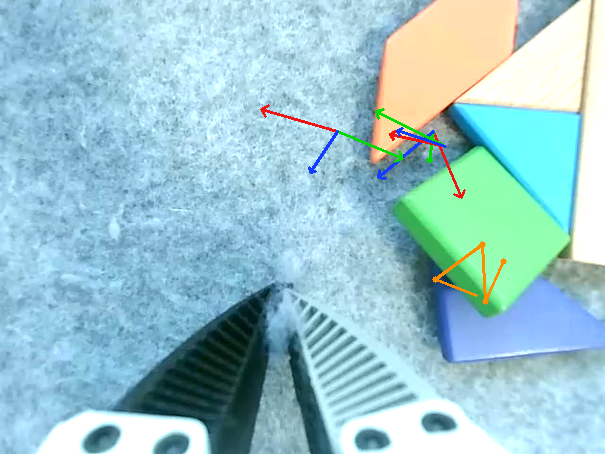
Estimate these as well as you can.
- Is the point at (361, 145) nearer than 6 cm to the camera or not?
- no
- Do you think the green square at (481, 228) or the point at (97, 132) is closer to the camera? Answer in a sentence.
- Looking at the green square at (481, 228) and the point at (97, 132), what sits nearer the lens is the green square at (481, 228).
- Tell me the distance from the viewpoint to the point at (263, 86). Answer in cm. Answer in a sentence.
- Judging by eye, the point at (263, 86) is 13.2 cm from the camera.
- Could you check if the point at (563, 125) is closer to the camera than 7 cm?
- no
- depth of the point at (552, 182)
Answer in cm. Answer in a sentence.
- In this image, the depth of the point at (552, 182) is roughly 11.9 cm.
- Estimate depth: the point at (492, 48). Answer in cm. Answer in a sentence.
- Looking through the camera, the point at (492, 48) is about 12.1 cm away.
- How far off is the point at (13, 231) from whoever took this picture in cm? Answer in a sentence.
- The camera is separated from the point at (13, 231) by 13.9 cm.
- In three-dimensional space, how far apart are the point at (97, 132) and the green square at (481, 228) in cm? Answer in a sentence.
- The estimated distance from the green square at (481, 228) to the point at (97, 132) is 11.9 cm.
